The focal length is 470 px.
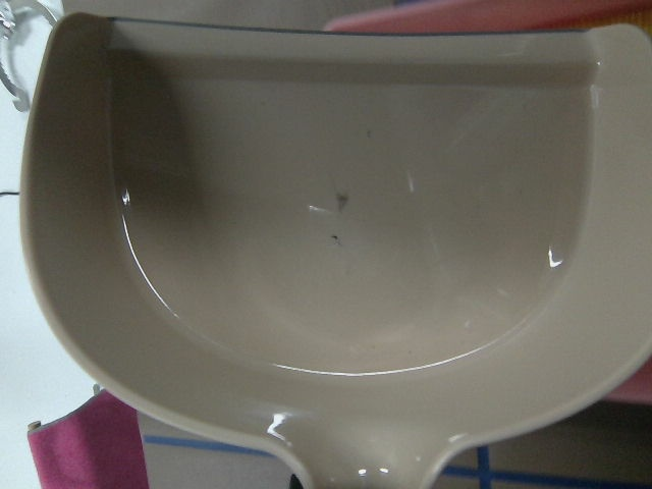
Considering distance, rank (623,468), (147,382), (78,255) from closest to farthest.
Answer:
(147,382), (78,255), (623,468)

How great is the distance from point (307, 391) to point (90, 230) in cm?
10.2

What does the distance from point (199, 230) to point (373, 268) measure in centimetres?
7.2

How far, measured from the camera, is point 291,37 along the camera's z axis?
18.3 cm

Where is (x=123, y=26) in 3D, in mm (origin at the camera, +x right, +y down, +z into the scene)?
(-81, -88, 188)

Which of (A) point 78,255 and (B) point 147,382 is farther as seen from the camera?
(A) point 78,255

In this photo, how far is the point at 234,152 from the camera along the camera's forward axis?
0.640 feet

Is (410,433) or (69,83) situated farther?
(69,83)

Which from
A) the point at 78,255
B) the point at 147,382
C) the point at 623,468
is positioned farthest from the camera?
the point at 623,468

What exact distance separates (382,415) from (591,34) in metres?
0.168

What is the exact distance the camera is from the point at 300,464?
5.82 inches

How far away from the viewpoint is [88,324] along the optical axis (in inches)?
6.31

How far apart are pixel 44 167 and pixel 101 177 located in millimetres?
22

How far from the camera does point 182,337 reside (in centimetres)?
17.8

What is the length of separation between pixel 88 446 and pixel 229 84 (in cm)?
59.5

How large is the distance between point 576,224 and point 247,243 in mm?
132

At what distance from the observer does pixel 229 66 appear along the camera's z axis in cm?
18.8

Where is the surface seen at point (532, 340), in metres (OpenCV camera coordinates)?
(0.076, 0.035, 0.176)

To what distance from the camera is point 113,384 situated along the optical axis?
146 mm

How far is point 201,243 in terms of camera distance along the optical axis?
0.192 m

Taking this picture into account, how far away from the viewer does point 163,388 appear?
0.153 meters

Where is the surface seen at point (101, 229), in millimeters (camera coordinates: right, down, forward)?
(-87, -7, 183)
